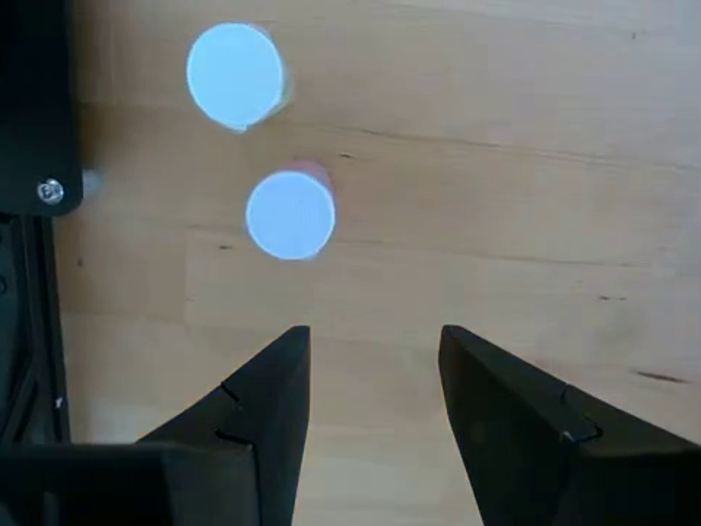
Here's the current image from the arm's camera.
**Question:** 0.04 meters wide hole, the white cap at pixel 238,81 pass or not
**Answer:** yep

